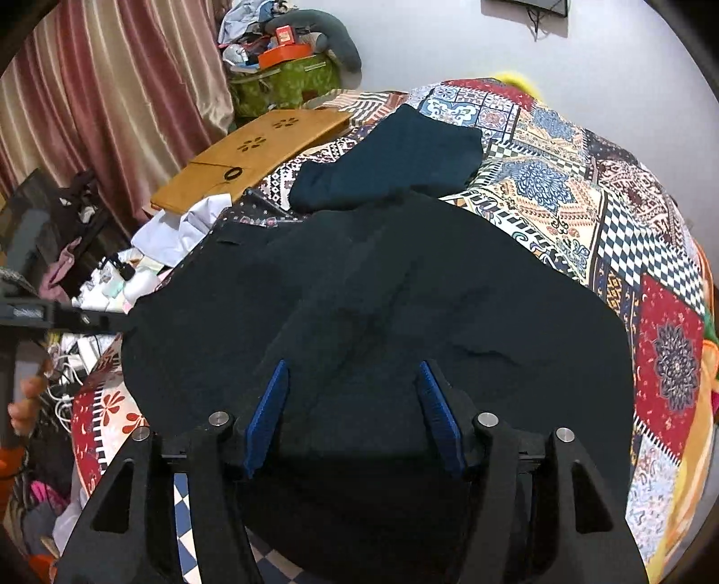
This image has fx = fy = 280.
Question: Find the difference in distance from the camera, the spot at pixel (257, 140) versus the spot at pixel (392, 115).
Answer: 14.6 cm

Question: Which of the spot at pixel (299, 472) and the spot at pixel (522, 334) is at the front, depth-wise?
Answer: the spot at pixel (299, 472)

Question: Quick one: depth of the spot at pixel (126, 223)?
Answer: 109.1 cm

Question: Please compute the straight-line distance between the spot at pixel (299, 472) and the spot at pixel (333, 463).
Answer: 1.5 cm

